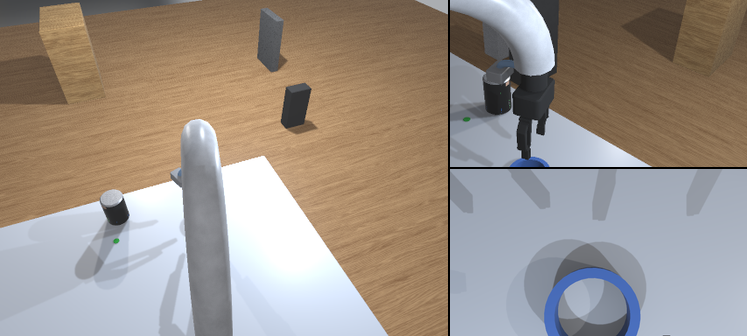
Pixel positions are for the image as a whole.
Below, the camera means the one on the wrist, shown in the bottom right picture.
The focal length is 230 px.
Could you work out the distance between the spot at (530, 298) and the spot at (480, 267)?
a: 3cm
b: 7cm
b
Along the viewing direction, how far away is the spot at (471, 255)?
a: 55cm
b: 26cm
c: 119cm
b
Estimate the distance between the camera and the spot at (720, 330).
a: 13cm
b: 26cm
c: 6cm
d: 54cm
b
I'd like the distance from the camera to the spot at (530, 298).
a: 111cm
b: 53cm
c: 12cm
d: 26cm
d
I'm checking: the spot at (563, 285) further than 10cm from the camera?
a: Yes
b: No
a
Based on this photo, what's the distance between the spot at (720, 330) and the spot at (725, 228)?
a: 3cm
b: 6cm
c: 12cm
c
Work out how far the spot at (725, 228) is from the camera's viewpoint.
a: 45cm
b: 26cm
b
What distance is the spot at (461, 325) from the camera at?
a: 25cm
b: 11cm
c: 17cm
a
